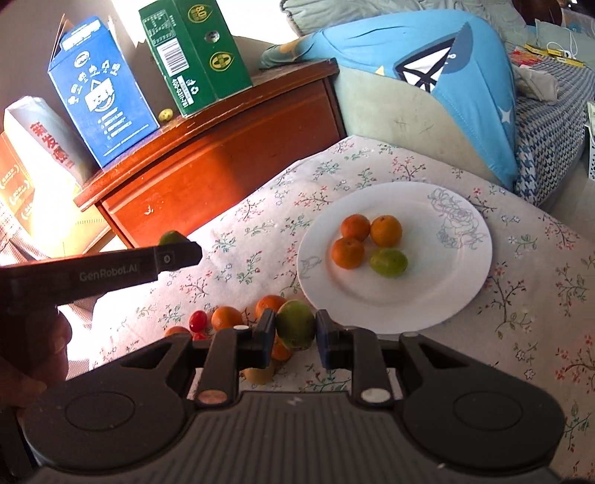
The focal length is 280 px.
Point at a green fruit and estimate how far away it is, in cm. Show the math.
Position in the image: (387, 261)
Opposite edges: (382, 275), (395, 248)
Apparent span = √((395 − 382)² + (275 − 248)²) = 30 px
Real span ≈ 2.7 cm
Distance = focal length × real span ÷ apparent span = 280 × 2.7 ÷ 30 = 25.2 cm
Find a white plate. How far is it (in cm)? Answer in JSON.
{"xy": [447, 241], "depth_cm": 25.1}
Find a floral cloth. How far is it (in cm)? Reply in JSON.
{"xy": [523, 315], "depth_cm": 17.0}
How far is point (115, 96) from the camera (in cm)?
35.3
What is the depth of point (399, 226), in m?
0.26
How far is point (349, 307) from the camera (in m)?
0.24
